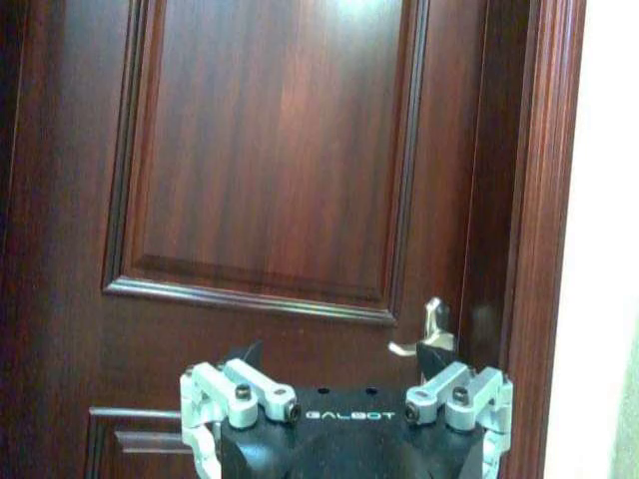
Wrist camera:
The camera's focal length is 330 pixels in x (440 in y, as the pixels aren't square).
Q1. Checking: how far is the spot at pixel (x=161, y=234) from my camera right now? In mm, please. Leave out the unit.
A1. 466

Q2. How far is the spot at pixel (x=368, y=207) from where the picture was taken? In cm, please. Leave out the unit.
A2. 53.3

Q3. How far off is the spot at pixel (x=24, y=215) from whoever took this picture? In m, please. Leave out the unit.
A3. 0.426

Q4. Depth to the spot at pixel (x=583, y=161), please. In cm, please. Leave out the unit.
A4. 50.6

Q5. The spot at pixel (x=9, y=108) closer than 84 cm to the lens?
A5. yes

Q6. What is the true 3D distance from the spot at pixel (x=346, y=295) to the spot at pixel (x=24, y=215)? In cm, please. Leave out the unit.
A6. 45.7

